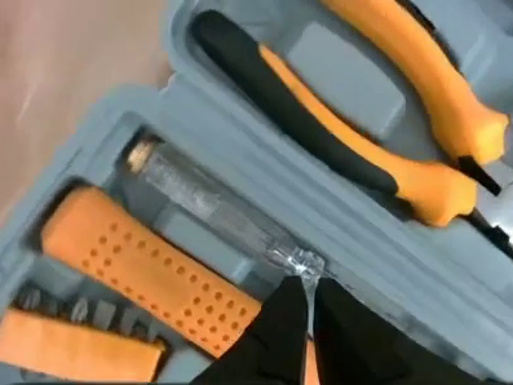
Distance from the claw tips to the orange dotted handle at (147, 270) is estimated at 0.056 metres.
